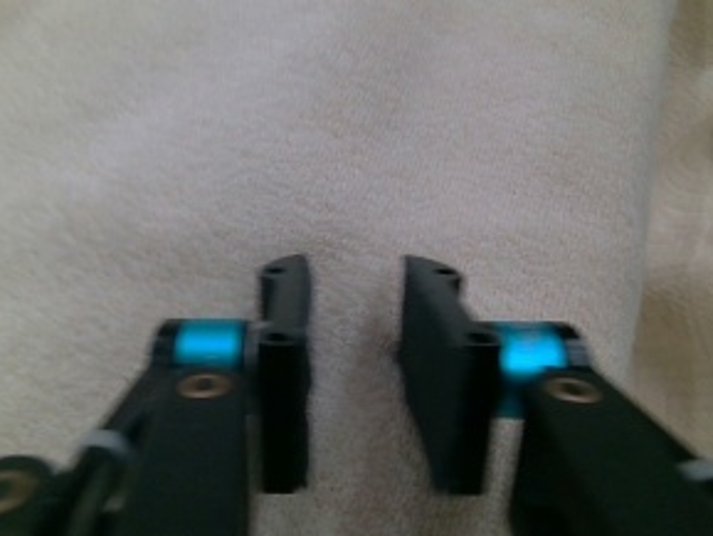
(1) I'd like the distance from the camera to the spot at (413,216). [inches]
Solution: about 6.1 inches
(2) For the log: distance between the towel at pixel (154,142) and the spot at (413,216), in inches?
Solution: about 3.2 inches
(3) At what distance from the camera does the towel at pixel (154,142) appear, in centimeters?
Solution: about 15.7 centimeters
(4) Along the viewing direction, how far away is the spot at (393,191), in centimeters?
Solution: about 16.0 centimeters
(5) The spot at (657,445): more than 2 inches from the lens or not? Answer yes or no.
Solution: yes
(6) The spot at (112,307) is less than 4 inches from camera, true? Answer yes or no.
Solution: no
